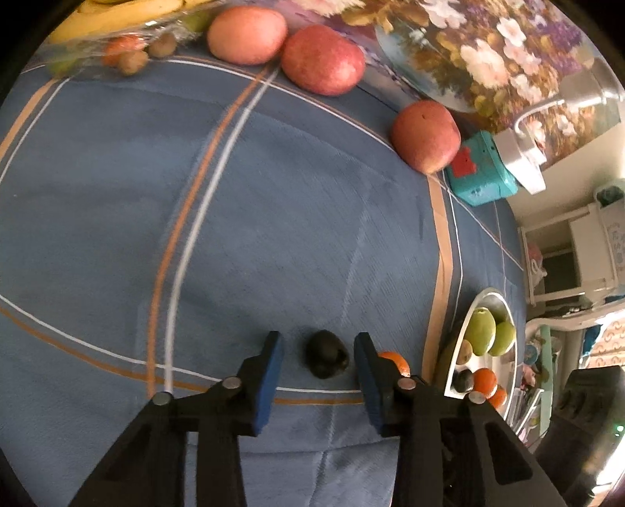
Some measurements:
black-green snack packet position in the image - not in view
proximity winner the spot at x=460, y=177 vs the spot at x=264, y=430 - the spot at x=264, y=430
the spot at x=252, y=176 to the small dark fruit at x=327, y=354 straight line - 11.0 cm
